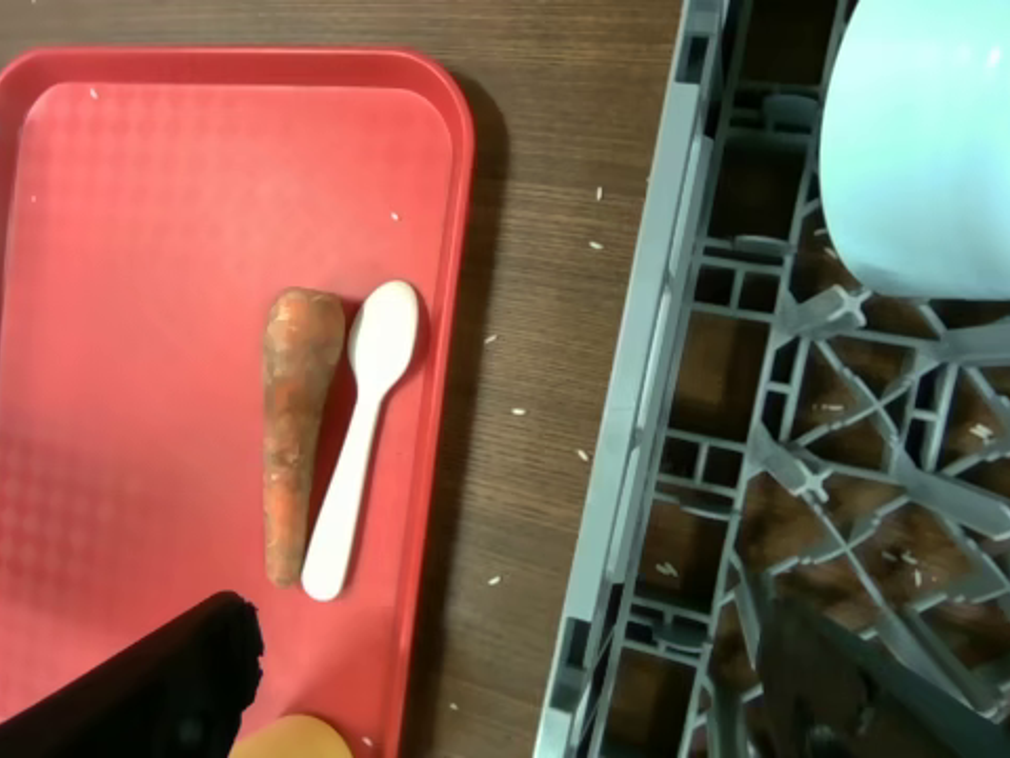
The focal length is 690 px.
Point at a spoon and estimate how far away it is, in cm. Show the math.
Pixel: (381, 337)
Opposite edges: (317, 598), (396, 282)
Size in pixels = √((396 − 317)² + (598 − 282)²) = 326 px
True size ≈ 15.7 cm
Depth = focal length × true size / size in pixels = 690 × 15.7 / 326 = 33.2 cm
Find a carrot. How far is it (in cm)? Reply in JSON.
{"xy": [304, 335], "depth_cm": 30.4}
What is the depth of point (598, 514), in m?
0.20
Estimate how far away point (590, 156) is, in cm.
30.2
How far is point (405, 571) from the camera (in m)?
0.32
